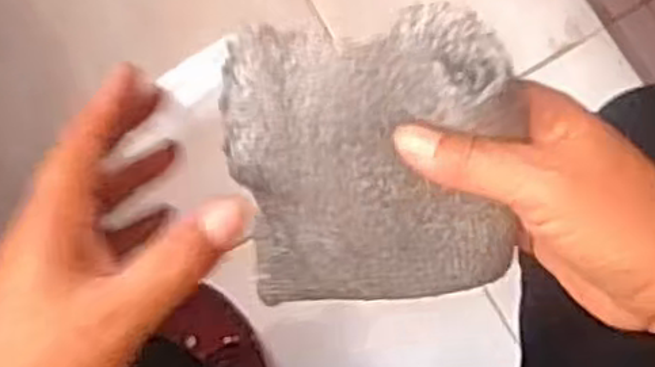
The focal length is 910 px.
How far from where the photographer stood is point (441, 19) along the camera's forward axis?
12.80 inches

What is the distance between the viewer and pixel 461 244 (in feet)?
1.192

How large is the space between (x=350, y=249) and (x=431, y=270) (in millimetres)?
34

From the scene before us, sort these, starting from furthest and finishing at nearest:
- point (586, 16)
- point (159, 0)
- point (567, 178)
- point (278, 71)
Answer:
point (159, 0), point (586, 16), point (278, 71), point (567, 178)

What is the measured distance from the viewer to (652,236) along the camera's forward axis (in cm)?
29.6

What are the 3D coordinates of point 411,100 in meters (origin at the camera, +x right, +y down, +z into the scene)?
(0.030, -0.030, 0.327)

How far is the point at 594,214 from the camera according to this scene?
0.298 meters

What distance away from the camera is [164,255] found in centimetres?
32.0

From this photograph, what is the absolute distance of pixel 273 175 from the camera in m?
0.357

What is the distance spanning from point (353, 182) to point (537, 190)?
3.04 inches

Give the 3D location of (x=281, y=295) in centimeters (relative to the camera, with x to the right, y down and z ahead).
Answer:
(-2.0, 4.8, 39.2)

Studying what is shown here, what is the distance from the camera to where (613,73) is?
77.5 cm

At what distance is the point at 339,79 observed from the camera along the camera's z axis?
33.2 centimetres

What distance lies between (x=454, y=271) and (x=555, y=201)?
77mm

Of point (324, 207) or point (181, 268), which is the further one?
point (324, 207)

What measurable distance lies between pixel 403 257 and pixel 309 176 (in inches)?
2.04

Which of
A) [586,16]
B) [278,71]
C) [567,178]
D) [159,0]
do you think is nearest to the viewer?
[567,178]

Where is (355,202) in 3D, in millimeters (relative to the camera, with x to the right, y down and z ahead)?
(11, 7, 358)

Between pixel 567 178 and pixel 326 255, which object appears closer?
pixel 567 178

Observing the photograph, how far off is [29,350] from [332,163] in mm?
126

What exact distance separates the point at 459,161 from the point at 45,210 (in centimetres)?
15.3

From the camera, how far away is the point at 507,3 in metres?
0.807

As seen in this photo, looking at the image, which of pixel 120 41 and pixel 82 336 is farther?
pixel 120 41
